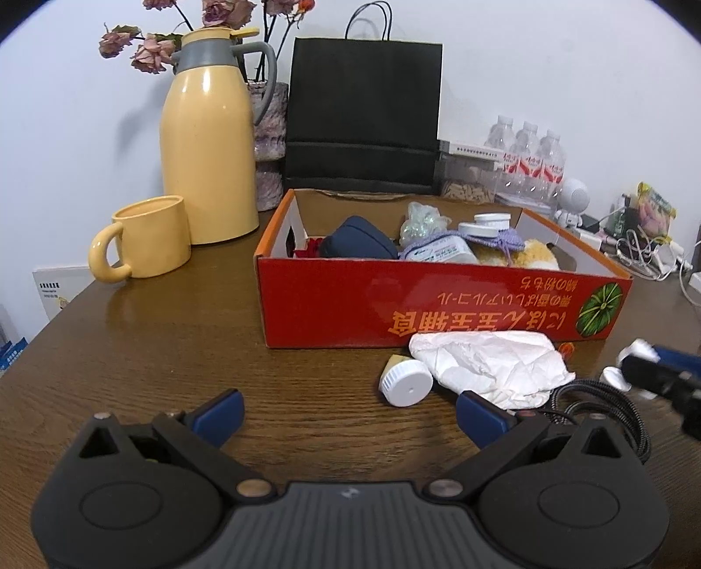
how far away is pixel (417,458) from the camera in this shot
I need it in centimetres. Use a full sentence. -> Relative to the camera, pixel (417,458) sits at a depth of 15.9 cm.
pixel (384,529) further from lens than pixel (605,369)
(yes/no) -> No
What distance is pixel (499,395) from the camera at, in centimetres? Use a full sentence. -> The picture puts pixel (499,395) at a depth of 17.2 cm.
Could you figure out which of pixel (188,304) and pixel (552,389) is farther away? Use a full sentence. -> Of the pair pixel (188,304) and pixel (552,389), the one farther out is pixel (188,304).
